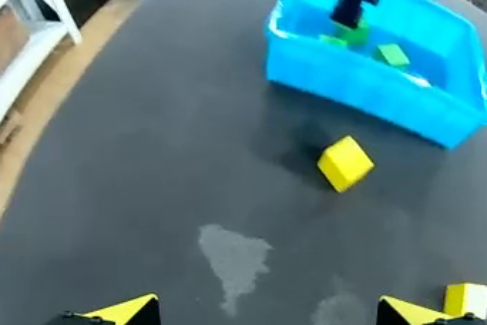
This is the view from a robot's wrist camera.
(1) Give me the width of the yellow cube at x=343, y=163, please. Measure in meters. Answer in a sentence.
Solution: The estimated width of the yellow cube at x=343, y=163 is 0.038 m.
